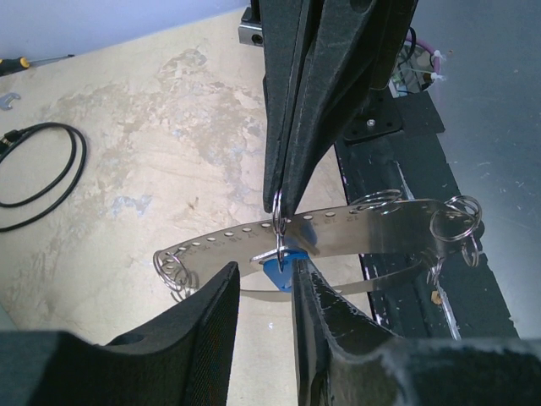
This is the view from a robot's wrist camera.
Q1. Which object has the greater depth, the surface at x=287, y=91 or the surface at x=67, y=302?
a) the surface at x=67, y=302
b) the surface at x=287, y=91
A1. a) the surface at x=67, y=302

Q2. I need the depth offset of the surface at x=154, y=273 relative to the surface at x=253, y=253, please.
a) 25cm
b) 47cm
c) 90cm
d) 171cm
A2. a) 25cm

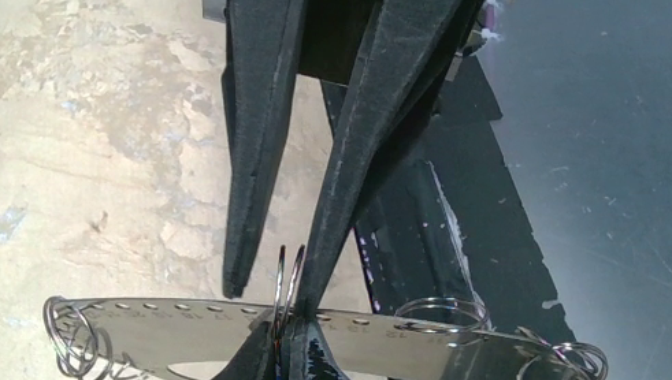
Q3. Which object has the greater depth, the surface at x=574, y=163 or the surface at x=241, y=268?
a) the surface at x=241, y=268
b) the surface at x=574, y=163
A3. b) the surface at x=574, y=163

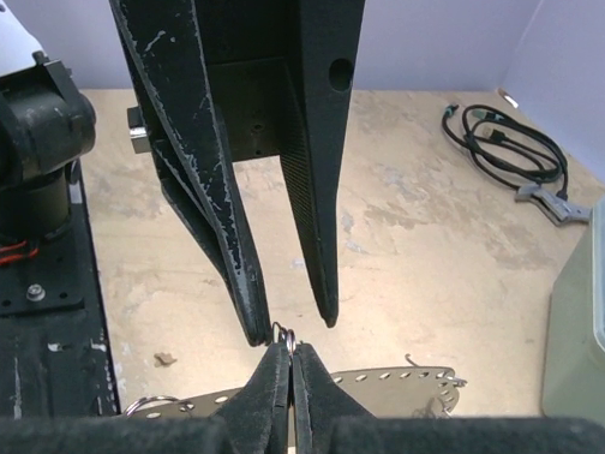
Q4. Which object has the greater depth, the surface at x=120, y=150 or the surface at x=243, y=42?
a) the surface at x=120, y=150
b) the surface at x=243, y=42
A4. a) the surface at x=120, y=150

